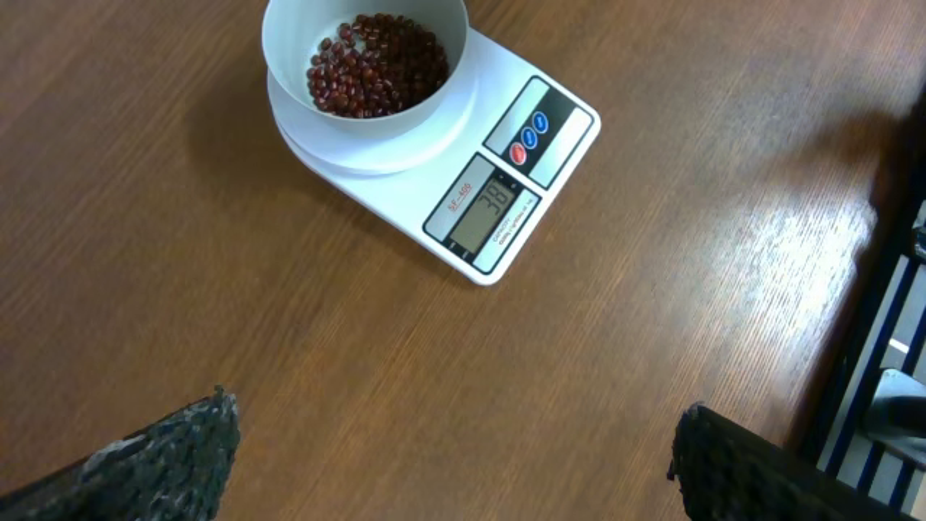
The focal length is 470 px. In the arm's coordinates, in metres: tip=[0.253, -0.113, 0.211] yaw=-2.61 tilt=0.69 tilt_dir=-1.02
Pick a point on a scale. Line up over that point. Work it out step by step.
Scale: at (460, 180)
Where the gripper would land: (467, 389)
Gap right in the image ≈ -0.004 m
Gap up in the image ≈ 0.137 m
Image right, in the arm's axes = (cos(yaw), sin(yaw)) = (cos(-2.61), sin(-2.61)) = (-0.862, -0.507)
Image up, in the arm's axes = (-sin(yaw), cos(yaw)) = (0.507, -0.862)
Move = gap right * image right + gap up * image up = -0.004 * (-0.862, -0.507) + 0.137 * (0.507, -0.862) = (0.073, -0.116) m
Target = tip + move = (0.253, -0.113) + (0.073, -0.116) = (0.326, -0.229) m
Length of the move = sqrt(0.073^2 + (-0.116)^2) = 0.137 m
Lined up already (within 0.02 m)? 0.137 >= 0.02, so no
